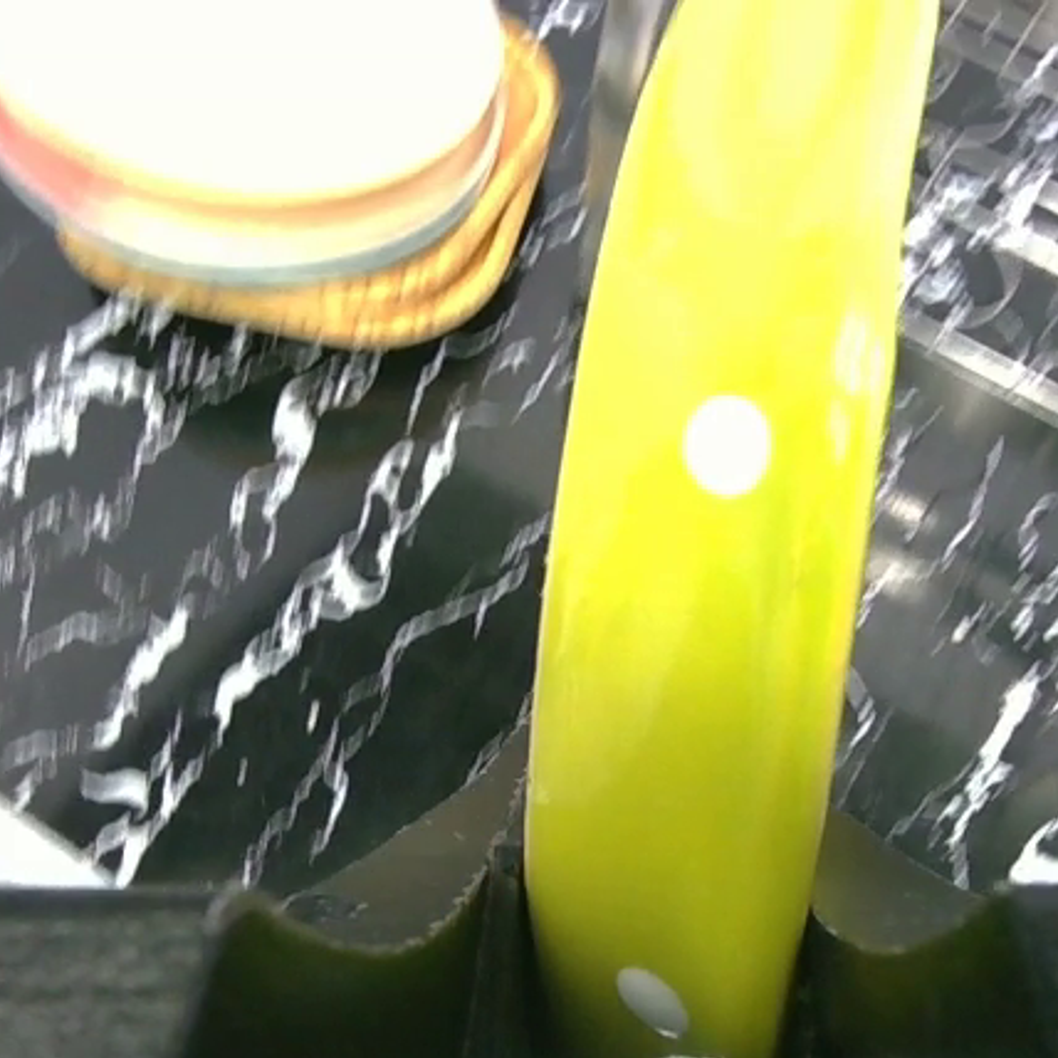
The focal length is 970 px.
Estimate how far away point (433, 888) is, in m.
0.083
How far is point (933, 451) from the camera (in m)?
0.444
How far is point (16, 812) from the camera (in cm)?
32.4
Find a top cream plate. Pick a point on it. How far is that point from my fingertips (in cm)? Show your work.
Where the fingertips would meet: at (636, 730), depth ≈ 14.9 cm
Top cream plate: at (305, 100), depth ≈ 38.6 cm
Forward = object depth - fingertip depth = 38.6 - 14.9 = 23.7 cm
Right of the fingertips ≈ -13.6 cm
Down from the fingertips ≈ -22.2 cm
Straight-line distance = √(forward² + right² + down²) = √(23.7² + (-13.6)² + (-22.2)²) = 35.2 cm
